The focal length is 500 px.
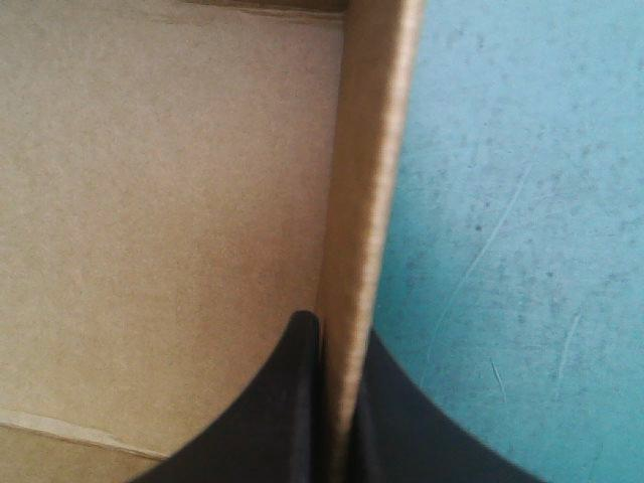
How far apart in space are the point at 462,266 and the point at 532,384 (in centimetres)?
5.2

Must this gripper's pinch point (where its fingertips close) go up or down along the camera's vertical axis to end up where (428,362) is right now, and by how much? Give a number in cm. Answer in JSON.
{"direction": "down", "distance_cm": 2.5}

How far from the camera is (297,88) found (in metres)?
0.184

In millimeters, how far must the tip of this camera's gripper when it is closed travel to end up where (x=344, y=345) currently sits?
25

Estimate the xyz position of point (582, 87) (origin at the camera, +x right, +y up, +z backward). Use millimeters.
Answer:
(98, 49, -188)

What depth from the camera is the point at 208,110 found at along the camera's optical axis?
18.7 cm

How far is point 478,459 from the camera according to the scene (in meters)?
0.064

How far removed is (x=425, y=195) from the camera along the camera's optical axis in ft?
0.645

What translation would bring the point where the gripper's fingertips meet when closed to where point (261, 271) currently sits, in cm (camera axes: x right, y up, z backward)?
(-2.5, 1.2, -6.9)

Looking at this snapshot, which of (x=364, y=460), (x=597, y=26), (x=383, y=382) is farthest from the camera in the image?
(x=597, y=26)

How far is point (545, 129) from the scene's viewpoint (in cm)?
19.0

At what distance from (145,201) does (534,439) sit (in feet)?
0.577

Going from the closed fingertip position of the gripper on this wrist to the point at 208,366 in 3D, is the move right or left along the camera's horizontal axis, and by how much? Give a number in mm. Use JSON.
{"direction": "left", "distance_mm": 46}

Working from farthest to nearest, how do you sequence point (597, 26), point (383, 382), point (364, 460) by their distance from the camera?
1. point (597, 26)
2. point (383, 382)
3. point (364, 460)

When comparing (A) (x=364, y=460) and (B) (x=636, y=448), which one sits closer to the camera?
(A) (x=364, y=460)

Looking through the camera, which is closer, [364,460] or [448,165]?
[364,460]

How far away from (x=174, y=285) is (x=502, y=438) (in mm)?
141

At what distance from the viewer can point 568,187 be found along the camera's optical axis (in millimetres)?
190

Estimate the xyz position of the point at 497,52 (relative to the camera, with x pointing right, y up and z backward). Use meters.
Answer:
(0.068, 0.064, -0.192)

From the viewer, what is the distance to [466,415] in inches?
7.70

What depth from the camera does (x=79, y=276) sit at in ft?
0.660

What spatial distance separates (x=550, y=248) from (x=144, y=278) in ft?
0.519

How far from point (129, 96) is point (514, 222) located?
6.11 inches

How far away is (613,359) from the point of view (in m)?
0.188

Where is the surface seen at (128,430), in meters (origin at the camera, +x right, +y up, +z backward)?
(-0.079, -0.087, -0.206)

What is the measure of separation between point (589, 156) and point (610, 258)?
3.9 centimetres
